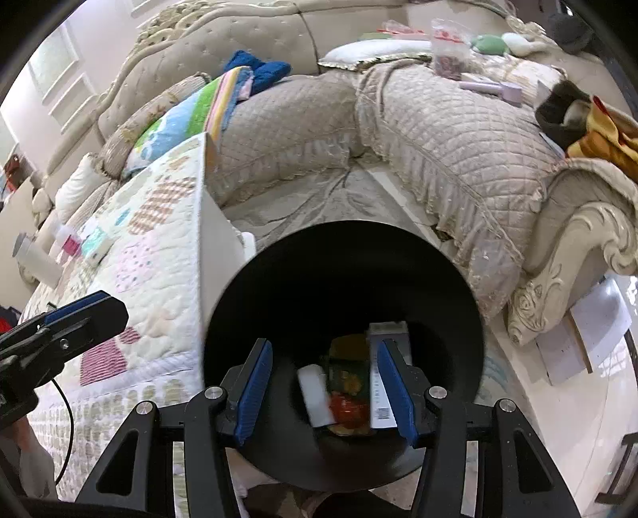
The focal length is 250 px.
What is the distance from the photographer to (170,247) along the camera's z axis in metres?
0.220

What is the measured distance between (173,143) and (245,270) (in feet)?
2.981

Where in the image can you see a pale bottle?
(36,259)

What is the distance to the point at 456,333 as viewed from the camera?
163 millimetres

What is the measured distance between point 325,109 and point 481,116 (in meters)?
0.629

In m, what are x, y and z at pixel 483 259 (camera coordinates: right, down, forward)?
(0.354, -0.052, 0.452)

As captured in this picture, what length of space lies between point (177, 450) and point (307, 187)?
3.312 feet

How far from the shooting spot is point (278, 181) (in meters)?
1.013

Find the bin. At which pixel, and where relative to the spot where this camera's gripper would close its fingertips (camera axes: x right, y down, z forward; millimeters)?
[343, 255], offset (19, -61, 90)

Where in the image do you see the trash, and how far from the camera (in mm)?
(351, 383), 279 mm

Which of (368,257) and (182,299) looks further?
(368,257)

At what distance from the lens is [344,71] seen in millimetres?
875

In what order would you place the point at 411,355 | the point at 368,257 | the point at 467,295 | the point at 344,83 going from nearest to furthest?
1. the point at 467,295
2. the point at 368,257
3. the point at 411,355
4. the point at 344,83

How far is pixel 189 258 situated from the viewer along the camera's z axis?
0.210 metres

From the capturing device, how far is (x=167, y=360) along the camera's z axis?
15.3cm

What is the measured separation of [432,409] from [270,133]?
101.8cm

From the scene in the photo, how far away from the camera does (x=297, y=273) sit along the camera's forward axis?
8.91 inches

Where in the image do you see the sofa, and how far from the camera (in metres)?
[451,132], 0.445 metres

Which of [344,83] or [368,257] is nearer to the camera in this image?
[368,257]

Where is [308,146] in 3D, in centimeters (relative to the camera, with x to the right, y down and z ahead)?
(-5.2, -57.1, 91.3)

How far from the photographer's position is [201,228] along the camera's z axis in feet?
0.801
